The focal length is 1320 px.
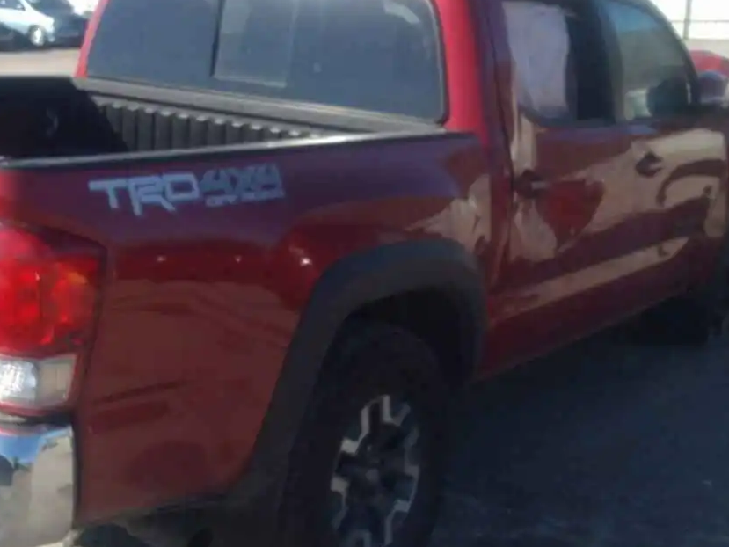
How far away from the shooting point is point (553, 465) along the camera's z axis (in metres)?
5.41

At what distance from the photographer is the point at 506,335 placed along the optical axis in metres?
4.82

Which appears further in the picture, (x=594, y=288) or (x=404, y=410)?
(x=594, y=288)

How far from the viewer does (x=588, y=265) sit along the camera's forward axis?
5298mm

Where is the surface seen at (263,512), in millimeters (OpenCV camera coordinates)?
(-273, 643, 3539)

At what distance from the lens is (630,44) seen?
5.60 m

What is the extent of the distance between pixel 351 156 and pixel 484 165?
2.49 feet

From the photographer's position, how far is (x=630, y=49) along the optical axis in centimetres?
559

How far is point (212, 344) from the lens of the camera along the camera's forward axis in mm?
3264

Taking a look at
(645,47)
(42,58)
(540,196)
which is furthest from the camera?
(42,58)

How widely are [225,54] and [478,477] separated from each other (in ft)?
6.32

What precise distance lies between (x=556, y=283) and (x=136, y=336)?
2.38m

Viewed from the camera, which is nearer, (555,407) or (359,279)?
(359,279)

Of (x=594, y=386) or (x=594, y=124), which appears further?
(x=594, y=386)

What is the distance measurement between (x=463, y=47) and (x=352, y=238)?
1.08 m

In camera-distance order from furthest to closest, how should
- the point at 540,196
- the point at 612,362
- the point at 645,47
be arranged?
the point at 612,362 > the point at 645,47 > the point at 540,196

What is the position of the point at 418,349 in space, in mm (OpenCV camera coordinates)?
(162, 233, 4055)

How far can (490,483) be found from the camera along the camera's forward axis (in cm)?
519

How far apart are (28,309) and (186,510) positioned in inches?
35.6

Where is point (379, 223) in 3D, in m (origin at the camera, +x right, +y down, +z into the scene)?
(0.04, -0.14, 3.83)

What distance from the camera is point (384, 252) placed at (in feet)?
12.5

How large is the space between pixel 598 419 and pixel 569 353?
1.04 m

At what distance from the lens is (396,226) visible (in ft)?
12.8
